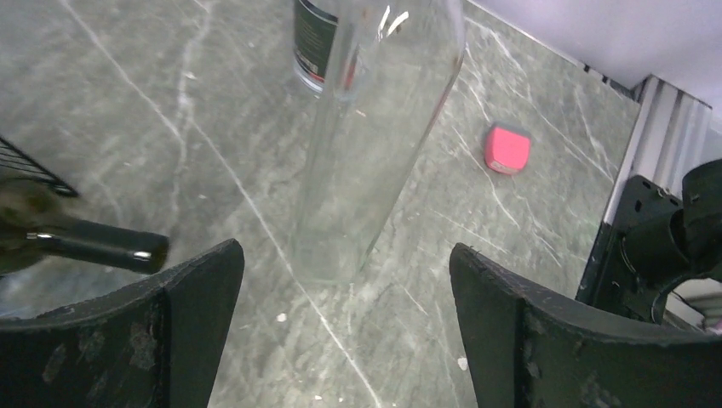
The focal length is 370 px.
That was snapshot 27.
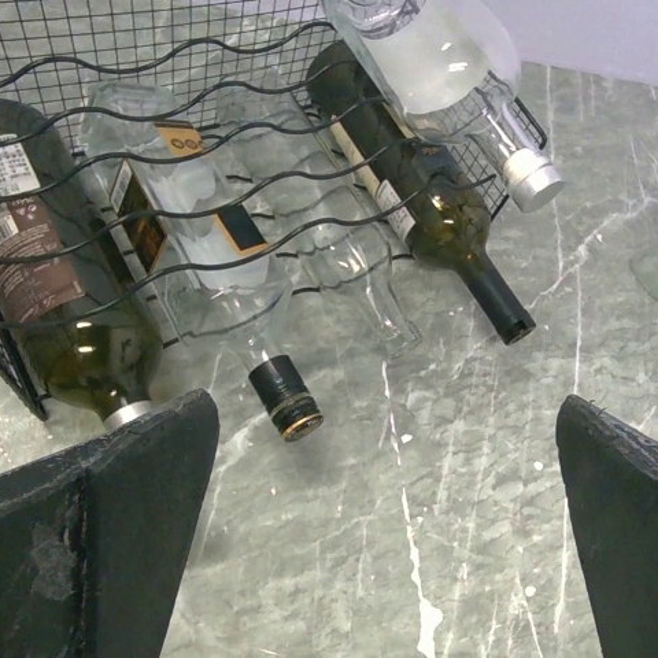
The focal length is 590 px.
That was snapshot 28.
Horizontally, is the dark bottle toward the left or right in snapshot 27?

left

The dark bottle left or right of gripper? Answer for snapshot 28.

right

